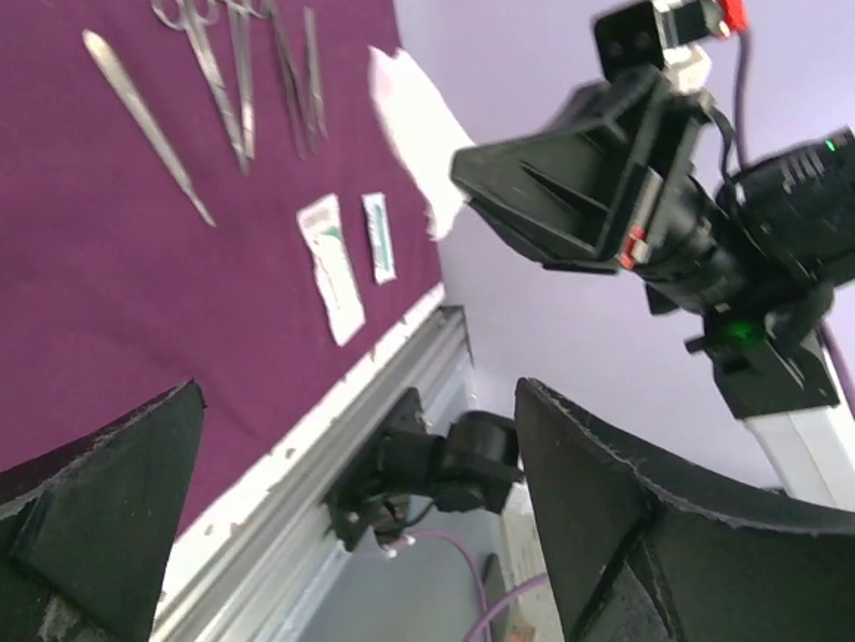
At what distance from the camera does the purple cloth at <74, 290> appear (cm)?
around 30.7 centimetres
real length of the white packet at <320, 219> (cm)?
around 13.3 centimetres
What's the depth of the white packet at <320, 219> in this frame (cm)?
around 52.1 centimetres
